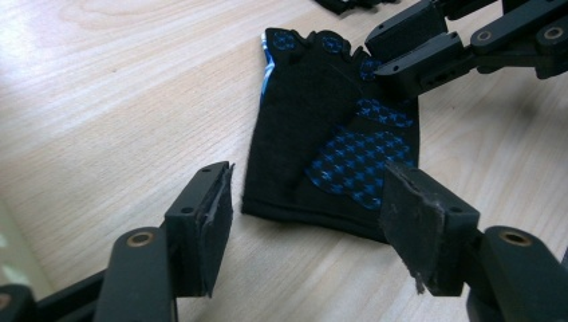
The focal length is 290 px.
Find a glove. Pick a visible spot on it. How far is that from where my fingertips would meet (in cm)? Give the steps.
Where the fingertips would meet: at (308, 180), depth ≈ 11.4 cm
Glove: at (332, 129), depth ≈ 13.4 cm
Ahead = object depth - fingertip depth = 13.4 - 11.4 = 2.0 cm
Right of the fingertips ≈ 1.3 cm
Down from the fingertips ≈ -2.2 cm
Distance = √(ahead² + right² + down²) = √(2.0² + 1.3² + (-2.2)²) = 3.2 cm
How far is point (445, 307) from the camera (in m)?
0.115
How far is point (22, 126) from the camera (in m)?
0.121
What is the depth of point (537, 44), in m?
0.114
